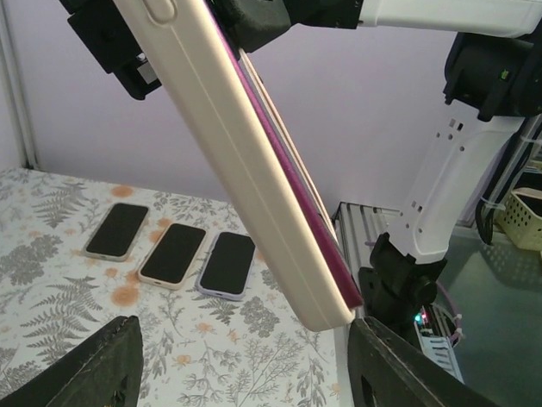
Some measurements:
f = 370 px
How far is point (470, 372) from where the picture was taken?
Roughly 54.0cm.
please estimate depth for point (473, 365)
Close to 55.0cm.
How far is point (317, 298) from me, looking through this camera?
Approximately 8.3cm.
